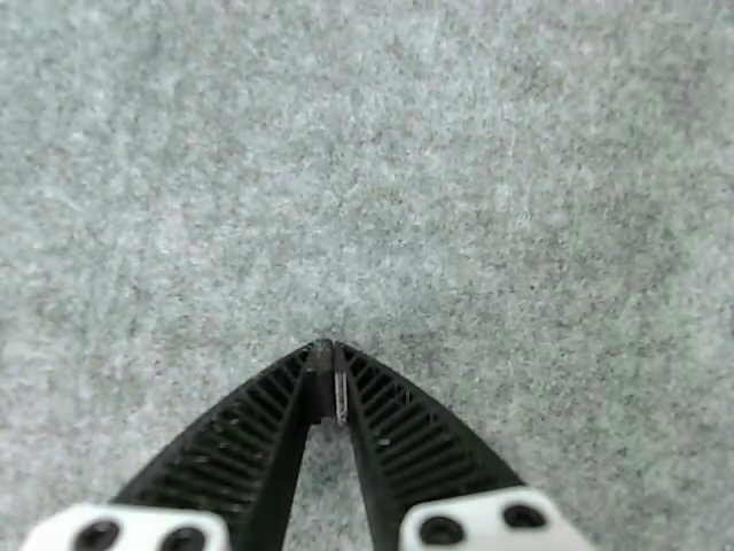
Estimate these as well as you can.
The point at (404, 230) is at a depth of 120 mm.
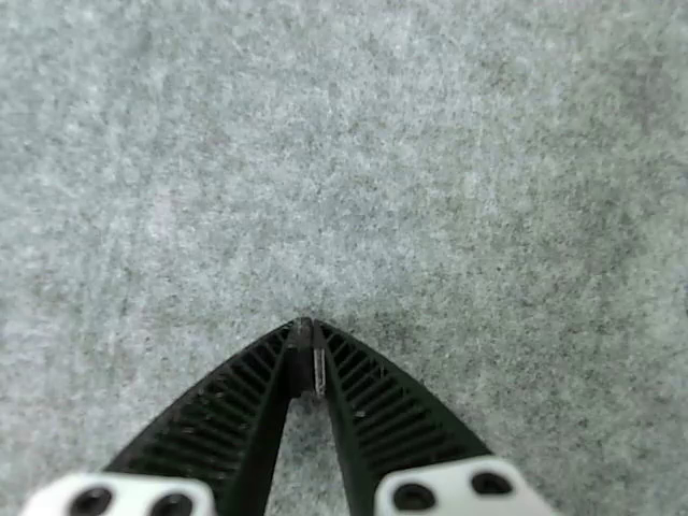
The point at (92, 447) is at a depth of 124 mm.
